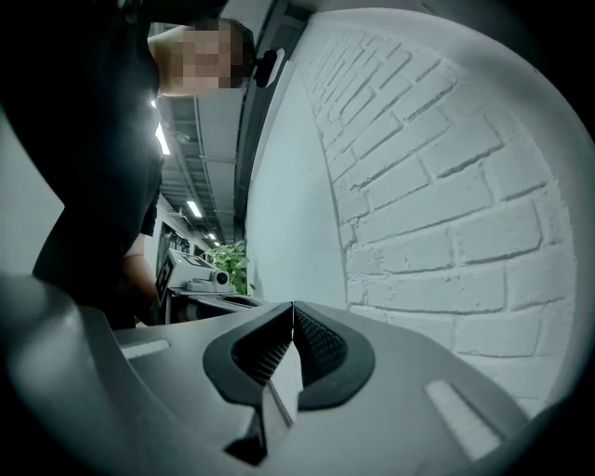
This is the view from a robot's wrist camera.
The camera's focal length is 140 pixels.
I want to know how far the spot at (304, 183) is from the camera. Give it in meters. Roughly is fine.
The depth is 0.52 meters.
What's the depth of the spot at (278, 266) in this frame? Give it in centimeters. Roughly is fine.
79 centimeters or so.
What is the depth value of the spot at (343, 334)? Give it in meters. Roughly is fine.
About 0.06 meters from the camera.
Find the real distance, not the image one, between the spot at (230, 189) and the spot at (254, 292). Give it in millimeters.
About 2223 millimeters.
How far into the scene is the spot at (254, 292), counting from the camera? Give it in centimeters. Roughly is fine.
Around 148 centimeters.
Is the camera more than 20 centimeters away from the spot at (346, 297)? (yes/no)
Yes.
